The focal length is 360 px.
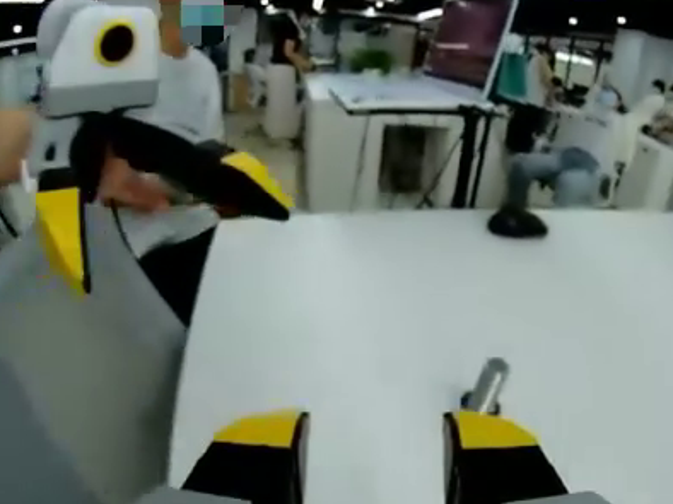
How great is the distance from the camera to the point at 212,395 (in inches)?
10.62

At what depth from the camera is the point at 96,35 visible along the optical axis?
0.135 meters

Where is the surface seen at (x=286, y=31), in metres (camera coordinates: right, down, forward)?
(-0.629, -2.562, 3.647)

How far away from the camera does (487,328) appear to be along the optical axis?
1.119 ft

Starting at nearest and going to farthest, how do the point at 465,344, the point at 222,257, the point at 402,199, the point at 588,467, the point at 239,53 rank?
the point at 588,467 → the point at 465,344 → the point at 222,257 → the point at 402,199 → the point at 239,53

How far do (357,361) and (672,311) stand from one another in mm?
454

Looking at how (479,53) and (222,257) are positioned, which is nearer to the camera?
(222,257)

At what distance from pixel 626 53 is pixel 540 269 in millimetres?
4974

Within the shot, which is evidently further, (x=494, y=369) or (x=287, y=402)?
(x=287, y=402)

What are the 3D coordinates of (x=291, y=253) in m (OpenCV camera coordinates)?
(-0.058, 0.002, 0.464)

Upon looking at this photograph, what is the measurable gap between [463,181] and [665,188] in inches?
111.50

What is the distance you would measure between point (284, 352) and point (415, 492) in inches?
6.61

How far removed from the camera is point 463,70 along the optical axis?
62.3 cm

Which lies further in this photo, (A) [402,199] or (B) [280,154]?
(B) [280,154]

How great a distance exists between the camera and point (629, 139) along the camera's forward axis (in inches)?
62.19

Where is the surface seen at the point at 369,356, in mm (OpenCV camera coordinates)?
(29, 93, 313)

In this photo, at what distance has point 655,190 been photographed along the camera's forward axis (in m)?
2.122

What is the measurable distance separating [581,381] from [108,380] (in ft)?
1.374

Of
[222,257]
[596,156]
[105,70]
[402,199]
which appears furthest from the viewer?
[402,199]

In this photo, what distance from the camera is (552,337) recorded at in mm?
325

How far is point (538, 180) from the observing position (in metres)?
1.814

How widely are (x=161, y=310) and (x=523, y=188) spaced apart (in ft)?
6.581

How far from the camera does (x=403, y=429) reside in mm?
246
